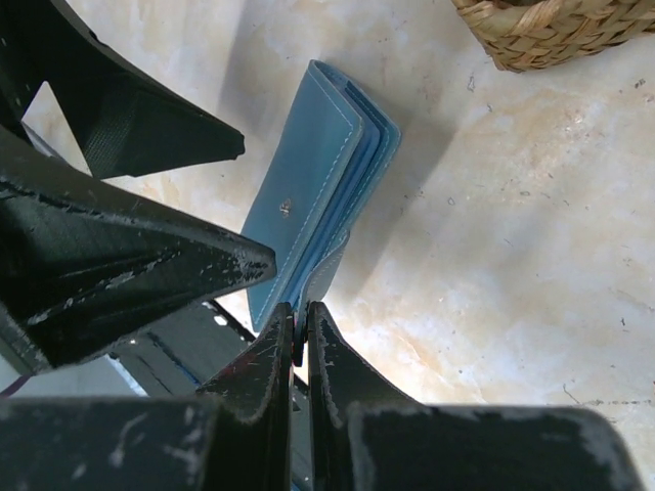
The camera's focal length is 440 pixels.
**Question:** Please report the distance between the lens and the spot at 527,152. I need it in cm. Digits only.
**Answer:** 16.7

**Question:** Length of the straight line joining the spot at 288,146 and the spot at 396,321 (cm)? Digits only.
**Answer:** 9.6

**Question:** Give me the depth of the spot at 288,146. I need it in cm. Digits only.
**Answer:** 18.8

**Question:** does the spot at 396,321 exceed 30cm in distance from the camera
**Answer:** Nope.

